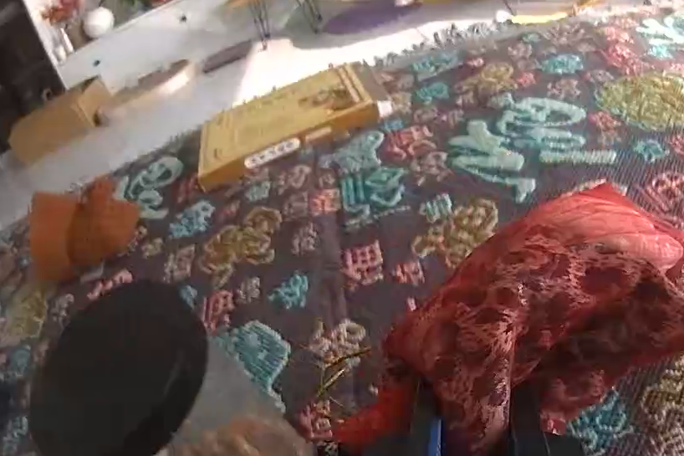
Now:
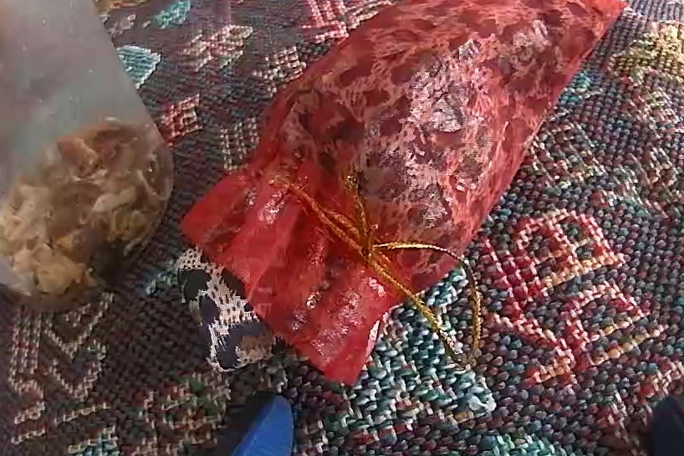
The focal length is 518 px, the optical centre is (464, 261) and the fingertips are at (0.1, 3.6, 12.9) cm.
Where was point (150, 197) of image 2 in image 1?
out of view
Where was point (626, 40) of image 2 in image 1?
[660, 370]
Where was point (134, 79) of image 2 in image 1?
[271, 370]
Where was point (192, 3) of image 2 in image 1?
[309, 282]
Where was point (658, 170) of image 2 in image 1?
out of view
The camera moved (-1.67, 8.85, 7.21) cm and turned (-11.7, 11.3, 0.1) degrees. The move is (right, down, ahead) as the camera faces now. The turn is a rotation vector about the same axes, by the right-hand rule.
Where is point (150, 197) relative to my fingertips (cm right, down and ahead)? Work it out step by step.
In image 1: out of view, so can't triangulate
Depth ≈ 14.2 cm
Right of the camera ≈ -10.0 cm
Down from the camera ≈ -2.0 cm
Offset = (right, down, depth) - fingertips = (-10.0, -2.0, 14.2) - (0.1, 3.6, 12.9) = (-10.1, -5.6, 1.3) cm
Would the fingertips close on that exact spot? no
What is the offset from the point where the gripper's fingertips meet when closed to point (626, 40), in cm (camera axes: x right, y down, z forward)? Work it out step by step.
In image 1: (660, 370)
Lens distortion: too large to triangulate
Depth ≈ 18.3 cm
Right of the camera ≈ 6.4 cm
Down from the camera ≈ -8.7 cm
Offset = (right, down, depth) - fingertips = (6.4, -8.7, 18.3) - (0.1, 3.6, 12.9) = (6.3, -12.3, 5.4) cm
Would the fingertips close on that exact spot? no
